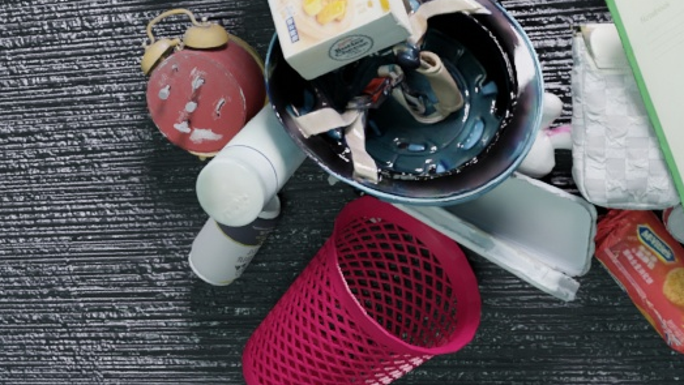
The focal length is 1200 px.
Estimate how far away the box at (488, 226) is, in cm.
120.0
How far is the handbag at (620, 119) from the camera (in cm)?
111.5
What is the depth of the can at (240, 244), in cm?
131.7
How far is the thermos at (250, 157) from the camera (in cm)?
116.6
